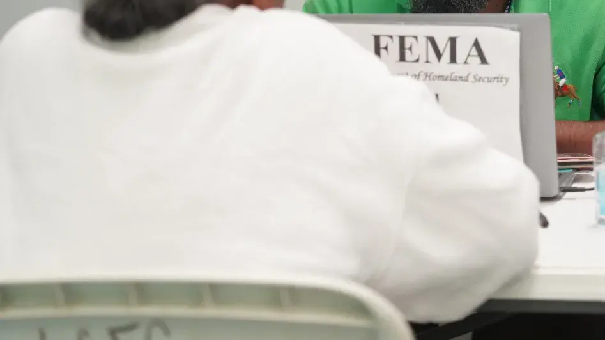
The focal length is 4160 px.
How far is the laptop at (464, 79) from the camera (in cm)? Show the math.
Edges: (326, 14), (552, 198)
Real span ≈ 32.6 cm
Span in pixels = √((552 − 326)² + (198 − 14)²) = 291 px
Distance from the camera = focal length × real span / span in pixels = 4160 × 32.6 / 291 = 466.0 cm
